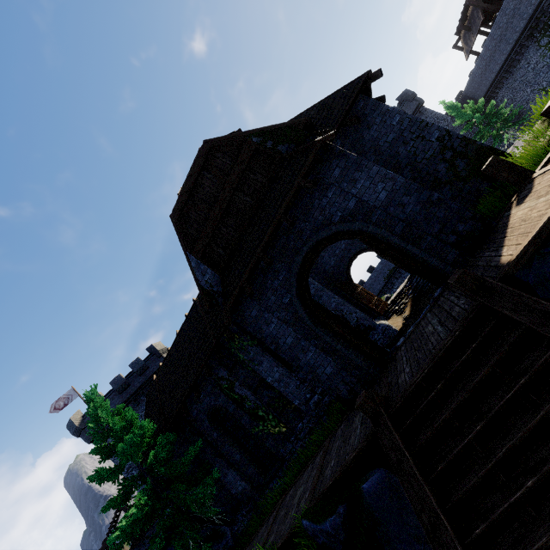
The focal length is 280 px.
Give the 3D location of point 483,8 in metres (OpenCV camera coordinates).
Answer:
(20.05, -25.67, 26.45)

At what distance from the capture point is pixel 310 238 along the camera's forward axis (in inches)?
324

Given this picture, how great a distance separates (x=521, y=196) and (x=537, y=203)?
1515mm

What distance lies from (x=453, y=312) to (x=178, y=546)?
41.1 feet

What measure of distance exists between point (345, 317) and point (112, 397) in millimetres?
28162

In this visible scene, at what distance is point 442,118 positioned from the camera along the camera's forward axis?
121ft

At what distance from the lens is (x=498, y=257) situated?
5.25 m

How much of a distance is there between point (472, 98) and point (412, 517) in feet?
162

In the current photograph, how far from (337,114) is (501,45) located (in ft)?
105

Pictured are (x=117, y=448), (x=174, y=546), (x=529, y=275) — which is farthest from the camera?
(x=117, y=448)

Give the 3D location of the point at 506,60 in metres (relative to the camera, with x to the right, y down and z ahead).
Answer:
(24.67, -22.84, 29.30)

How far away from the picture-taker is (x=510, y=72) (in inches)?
1212

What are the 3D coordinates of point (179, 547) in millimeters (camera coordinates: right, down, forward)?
(-3561, 10139, 10219)

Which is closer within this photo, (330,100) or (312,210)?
(312,210)

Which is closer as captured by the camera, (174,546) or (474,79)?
(174,546)

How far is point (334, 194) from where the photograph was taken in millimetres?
8133

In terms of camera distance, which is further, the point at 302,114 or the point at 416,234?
the point at 302,114

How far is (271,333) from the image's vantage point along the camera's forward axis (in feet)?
29.7

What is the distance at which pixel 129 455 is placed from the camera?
38.3ft

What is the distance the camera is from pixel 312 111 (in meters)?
11.9

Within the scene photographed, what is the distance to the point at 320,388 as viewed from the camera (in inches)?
449

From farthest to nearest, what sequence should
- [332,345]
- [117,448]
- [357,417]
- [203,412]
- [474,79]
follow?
[474,79], [203,412], [117,448], [332,345], [357,417]

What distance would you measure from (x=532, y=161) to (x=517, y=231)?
12.8ft
